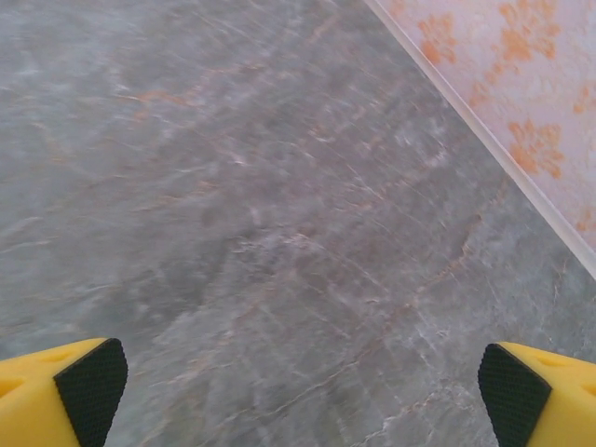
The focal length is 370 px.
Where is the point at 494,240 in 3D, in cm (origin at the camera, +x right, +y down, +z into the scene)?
(12.2, 1.3, 22.8)

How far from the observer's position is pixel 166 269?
0.197m

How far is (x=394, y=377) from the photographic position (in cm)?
18.5

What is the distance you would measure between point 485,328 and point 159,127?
0.769ft

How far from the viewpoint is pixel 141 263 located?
0.197 meters

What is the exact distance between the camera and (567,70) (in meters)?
0.259

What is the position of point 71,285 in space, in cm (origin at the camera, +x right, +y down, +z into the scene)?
(-12.0, 3.4, 18.8)

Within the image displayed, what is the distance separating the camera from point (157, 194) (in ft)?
0.713

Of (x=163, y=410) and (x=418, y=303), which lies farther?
(x=418, y=303)

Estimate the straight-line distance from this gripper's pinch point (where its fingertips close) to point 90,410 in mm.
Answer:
49

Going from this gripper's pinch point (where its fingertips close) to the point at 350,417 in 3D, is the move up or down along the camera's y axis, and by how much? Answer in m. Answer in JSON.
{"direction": "down", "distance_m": 0.060}

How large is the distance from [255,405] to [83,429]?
0.107 meters

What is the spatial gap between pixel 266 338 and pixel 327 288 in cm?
4.3

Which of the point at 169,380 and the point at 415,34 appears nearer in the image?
the point at 169,380

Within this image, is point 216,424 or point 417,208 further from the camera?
point 417,208

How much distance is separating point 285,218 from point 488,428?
15.2 cm

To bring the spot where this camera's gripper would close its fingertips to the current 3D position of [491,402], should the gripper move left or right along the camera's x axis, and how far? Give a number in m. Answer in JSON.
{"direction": "right", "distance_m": 0.046}

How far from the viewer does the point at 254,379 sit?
178 millimetres

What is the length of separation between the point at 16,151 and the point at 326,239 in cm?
19.6

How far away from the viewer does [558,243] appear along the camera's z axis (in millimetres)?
233

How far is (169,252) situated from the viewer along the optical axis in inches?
7.94

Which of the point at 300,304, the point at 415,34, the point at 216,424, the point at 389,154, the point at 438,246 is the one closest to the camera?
the point at 216,424

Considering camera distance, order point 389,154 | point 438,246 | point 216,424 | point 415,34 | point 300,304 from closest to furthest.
point 216,424 → point 300,304 → point 438,246 → point 389,154 → point 415,34

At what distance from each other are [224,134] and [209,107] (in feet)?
0.086

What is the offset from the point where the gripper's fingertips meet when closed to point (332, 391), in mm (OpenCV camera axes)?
(15, 49, 86)

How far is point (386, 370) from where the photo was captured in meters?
0.186

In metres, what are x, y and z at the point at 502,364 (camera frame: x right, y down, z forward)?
(0.046, 0.033, 0.083)
